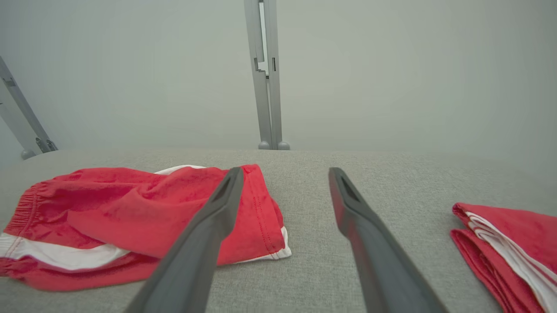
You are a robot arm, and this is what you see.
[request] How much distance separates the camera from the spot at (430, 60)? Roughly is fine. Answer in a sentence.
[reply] The camera's distance to the spot at (430, 60) comes out to 54 cm.
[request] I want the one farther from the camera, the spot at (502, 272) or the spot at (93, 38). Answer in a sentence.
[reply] Ranking the spot at (502, 272) and the spot at (93, 38) by depth, the farther comes out as the spot at (93, 38).
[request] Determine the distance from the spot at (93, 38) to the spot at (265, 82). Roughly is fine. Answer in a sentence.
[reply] The real-world distance between the spot at (93, 38) and the spot at (265, 82) is approximately 56 cm.
